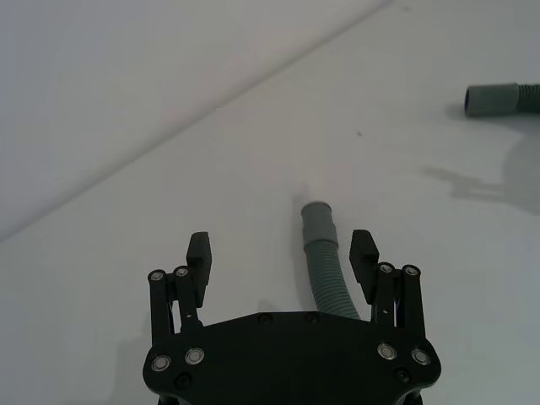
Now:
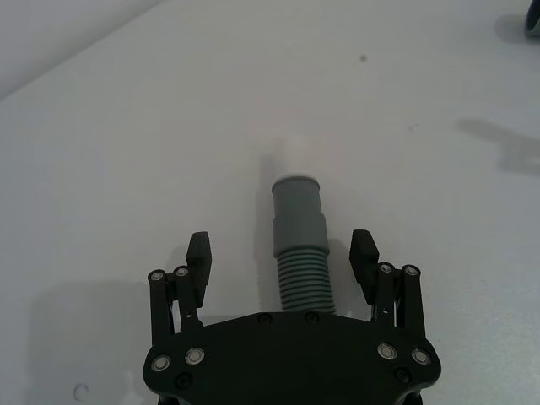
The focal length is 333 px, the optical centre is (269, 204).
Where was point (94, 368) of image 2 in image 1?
hidden
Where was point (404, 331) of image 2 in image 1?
on the gripper
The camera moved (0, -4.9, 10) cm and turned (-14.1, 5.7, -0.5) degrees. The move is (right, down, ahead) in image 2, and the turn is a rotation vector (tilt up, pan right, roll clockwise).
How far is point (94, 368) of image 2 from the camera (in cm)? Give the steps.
Match in image 1: hidden, so can't triangulate
Estimated depth: about 17.1 cm
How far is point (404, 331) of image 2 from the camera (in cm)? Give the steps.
Match in image 1: it moves with the camera, so can't triangulate
Estimated depth: about 10.4 cm
